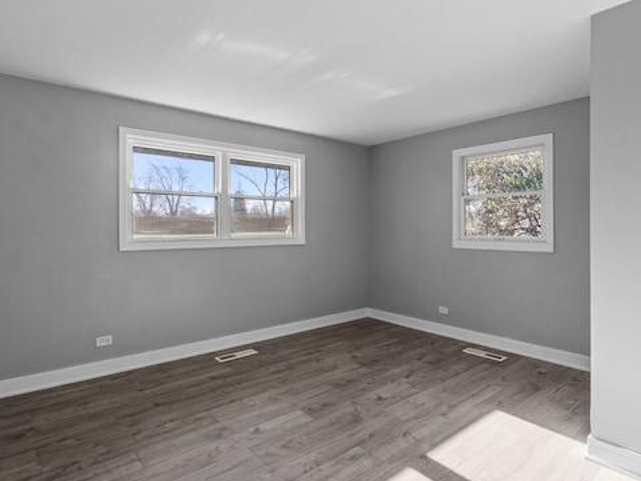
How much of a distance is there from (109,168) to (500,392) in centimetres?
397

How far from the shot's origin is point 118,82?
3305 mm

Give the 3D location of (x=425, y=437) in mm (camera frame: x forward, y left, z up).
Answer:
(2464, -678, -1269)

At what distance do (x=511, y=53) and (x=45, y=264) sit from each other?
13.4 ft

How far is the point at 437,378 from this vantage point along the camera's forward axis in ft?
11.2

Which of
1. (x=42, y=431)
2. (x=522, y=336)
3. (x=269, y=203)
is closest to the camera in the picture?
(x=42, y=431)

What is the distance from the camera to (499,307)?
4.25 meters

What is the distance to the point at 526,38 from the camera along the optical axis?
250 centimetres

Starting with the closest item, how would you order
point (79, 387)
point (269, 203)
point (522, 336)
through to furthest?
1. point (79, 387)
2. point (522, 336)
3. point (269, 203)

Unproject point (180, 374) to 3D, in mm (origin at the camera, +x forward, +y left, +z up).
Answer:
(3599, 1286, -1235)

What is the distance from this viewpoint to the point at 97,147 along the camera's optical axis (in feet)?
11.7

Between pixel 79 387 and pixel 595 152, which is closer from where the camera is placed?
pixel 595 152

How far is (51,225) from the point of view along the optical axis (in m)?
3.38

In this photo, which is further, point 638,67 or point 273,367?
point 273,367

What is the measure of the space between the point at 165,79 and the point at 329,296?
3.30 meters

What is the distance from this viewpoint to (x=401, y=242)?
5.31m

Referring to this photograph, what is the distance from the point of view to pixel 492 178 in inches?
173

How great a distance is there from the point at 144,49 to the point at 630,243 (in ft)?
10.7

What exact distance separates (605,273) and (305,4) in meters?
2.27

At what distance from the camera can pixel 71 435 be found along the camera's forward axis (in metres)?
2.57

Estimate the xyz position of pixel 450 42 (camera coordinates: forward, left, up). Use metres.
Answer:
(2.57, -0.89, 1.34)

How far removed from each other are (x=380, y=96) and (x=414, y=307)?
282cm

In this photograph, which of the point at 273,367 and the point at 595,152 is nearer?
the point at 595,152
